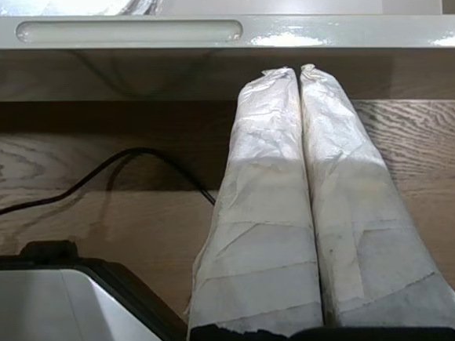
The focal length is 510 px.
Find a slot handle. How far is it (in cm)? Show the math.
Position in the image: (129, 32)
Opposite edges: (16, 33), (242, 30)
Size in the image = √((242 - 16)² + (33 - 30)²) = 226 px
Physical size ≈ 12.5 cm
Distance = focal length · physical size / size in the image = 510 · 12.5 / 226 = 28.2 cm
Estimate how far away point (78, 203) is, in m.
0.843
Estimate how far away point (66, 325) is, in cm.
57.5
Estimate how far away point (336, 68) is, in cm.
33.0
